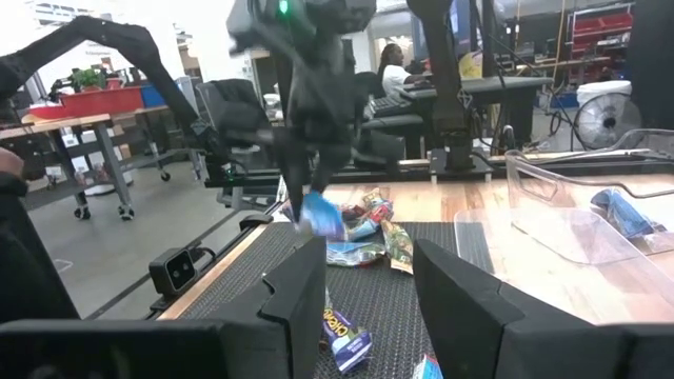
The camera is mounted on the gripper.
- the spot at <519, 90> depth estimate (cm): 118.7
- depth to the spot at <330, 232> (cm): 35.5
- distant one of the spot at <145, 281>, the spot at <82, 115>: spot at <82, 115>
